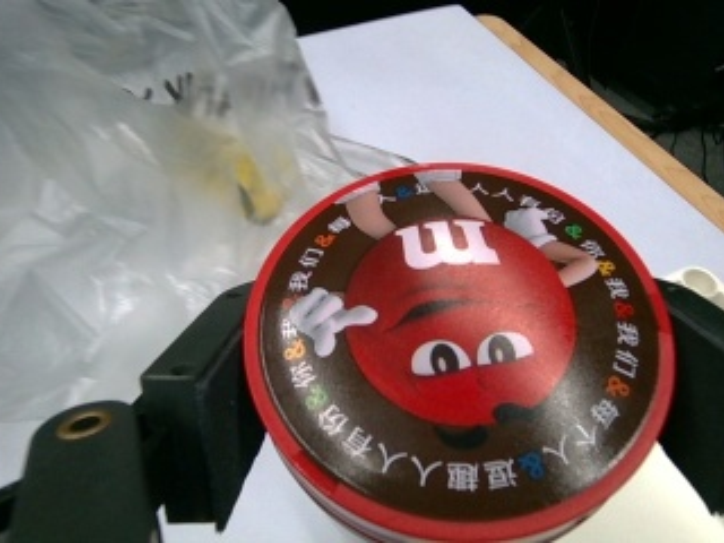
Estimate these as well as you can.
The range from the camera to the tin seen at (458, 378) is 6 cm.
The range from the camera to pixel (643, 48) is 135 cm.
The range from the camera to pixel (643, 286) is 7 cm.
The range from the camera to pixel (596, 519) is 24 cm.
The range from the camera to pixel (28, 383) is 30 cm.
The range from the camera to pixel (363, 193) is 8 cm.
